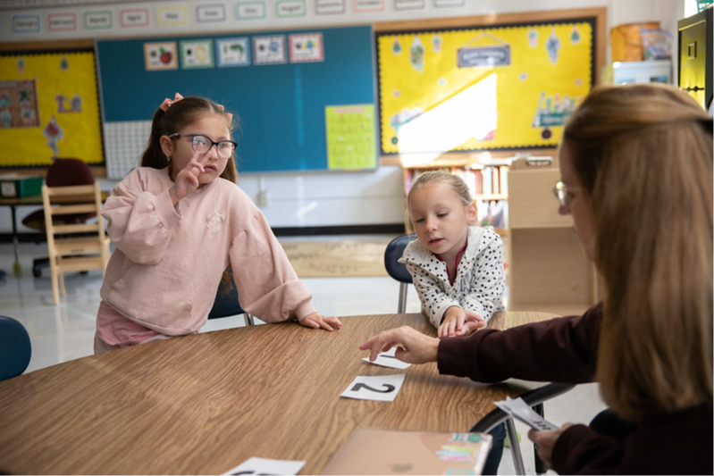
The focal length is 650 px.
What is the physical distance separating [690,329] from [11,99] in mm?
7408

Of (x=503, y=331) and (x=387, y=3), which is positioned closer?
(x=503, y=331)

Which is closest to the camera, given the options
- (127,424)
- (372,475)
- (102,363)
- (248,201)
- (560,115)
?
(372,475)

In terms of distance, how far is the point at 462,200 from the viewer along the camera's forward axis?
1720 mm

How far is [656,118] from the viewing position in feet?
2.28

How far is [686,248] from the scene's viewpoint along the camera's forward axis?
2.17 feet

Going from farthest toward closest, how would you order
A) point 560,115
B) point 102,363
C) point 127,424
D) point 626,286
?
point 560,115 > point 102,363 > point 127,424 > point 626,286

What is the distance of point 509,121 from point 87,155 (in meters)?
4.30

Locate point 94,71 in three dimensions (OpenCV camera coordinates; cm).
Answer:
(-267, -169, 659)

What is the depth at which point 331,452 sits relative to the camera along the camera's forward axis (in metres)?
0.89

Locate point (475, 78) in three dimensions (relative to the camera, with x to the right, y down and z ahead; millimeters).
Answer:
(1124, -1513, 6133)

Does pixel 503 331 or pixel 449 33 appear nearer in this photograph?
pixel 503 331

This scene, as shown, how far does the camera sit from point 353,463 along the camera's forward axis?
847 mm

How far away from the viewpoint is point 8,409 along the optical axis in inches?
42.1

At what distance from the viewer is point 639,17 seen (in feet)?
18.6

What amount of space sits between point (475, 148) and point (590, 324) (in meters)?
5.34

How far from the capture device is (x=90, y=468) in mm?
873

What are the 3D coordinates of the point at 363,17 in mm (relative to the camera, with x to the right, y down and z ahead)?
(60, -2112, 6203)

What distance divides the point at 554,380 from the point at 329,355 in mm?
438

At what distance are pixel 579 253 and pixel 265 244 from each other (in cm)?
210

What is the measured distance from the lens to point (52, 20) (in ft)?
21.6

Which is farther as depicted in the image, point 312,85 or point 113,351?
point 312,85

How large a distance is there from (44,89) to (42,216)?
1981 millimetres
